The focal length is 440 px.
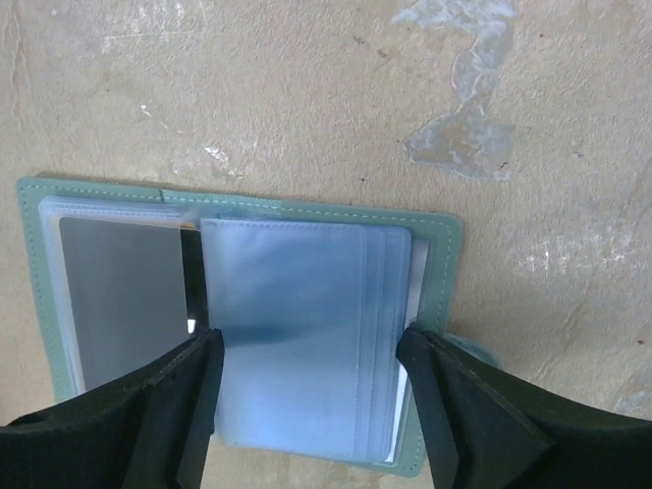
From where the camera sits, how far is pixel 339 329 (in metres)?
0.158

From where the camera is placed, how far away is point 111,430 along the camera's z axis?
0.073 m

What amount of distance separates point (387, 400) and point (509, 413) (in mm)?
91

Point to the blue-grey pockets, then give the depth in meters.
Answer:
[305, 307], 0.157 meters

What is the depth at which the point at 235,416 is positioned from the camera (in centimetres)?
17.6

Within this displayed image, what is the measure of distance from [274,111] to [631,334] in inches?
5.37

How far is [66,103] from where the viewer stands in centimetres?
15.4

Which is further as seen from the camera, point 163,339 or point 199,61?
point 163,339

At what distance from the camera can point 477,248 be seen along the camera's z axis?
0.144m

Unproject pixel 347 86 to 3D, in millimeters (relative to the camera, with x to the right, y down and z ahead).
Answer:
(7, -49, 136)

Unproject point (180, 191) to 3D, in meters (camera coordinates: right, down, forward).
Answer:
(-0.052, -0.019, 0.156)

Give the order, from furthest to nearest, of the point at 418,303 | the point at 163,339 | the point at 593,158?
the point at 163,339 > the point at 418,303 > the point at 593,158

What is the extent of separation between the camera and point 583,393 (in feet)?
0.498

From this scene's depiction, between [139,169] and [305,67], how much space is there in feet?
0.228

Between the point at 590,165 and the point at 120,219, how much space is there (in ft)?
0.516

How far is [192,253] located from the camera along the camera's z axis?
6.30 inches

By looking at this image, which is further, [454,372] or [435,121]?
[435,121]

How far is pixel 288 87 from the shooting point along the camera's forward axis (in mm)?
139
